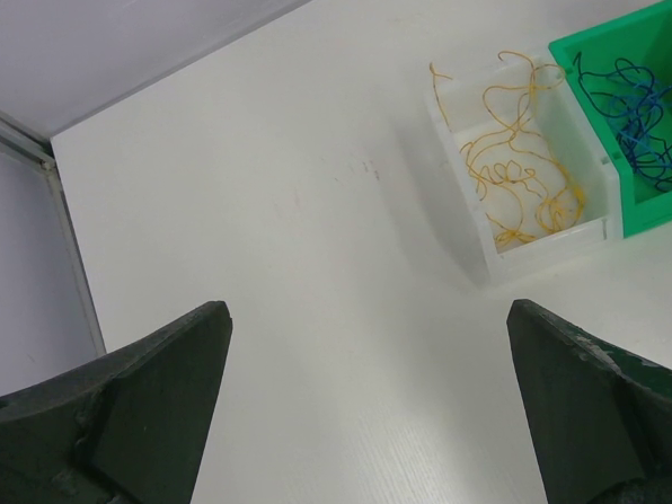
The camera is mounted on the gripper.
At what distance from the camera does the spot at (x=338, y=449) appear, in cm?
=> 43.9
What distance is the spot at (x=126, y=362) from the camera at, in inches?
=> 3.8
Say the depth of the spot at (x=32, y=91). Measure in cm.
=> 59.3
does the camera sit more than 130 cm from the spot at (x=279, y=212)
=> no
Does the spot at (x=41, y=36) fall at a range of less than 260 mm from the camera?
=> no
